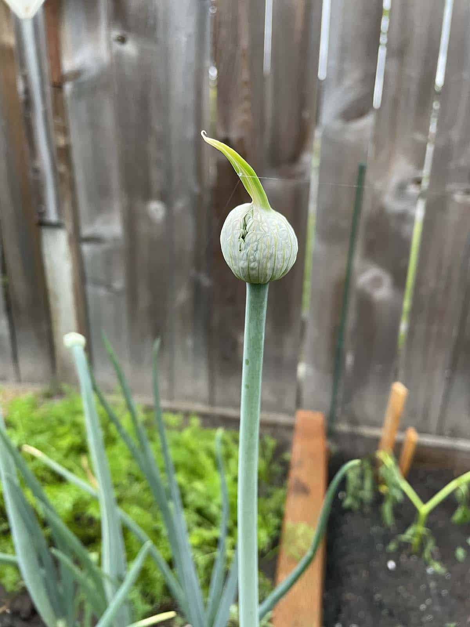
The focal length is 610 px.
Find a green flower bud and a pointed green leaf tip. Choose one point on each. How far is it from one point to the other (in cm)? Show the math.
Green flower bud: at (255, 230), depth: about 32.6 cm
Pointed green leaf tip: at (242, 172), depth: about 32.3 cm
Difference across the image: about 3.1 cm
Depth difference = 32.6 - 32.3 = 0.3 cm
Distance = sqrt(difference across the image^2 + depth difference^2) = sqrt(3.1^2 + 0.3^2) = 3.1 cm
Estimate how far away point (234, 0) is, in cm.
42.0
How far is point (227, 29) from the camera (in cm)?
42.6
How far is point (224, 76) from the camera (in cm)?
43.9
